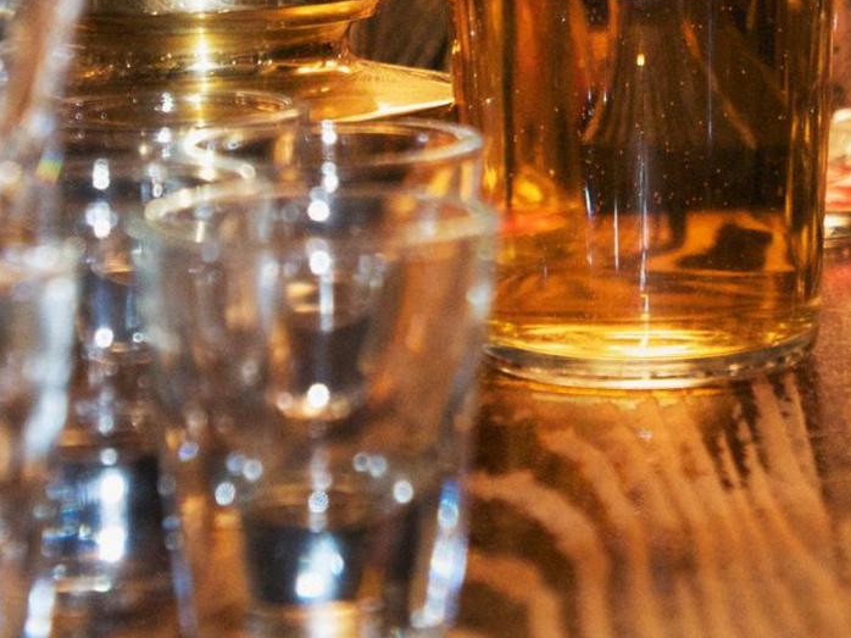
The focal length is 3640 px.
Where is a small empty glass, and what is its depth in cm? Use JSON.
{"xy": [321, 399], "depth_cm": 50.4}
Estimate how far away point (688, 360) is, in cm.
62.6
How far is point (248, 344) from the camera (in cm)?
50.1
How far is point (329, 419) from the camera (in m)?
0.51
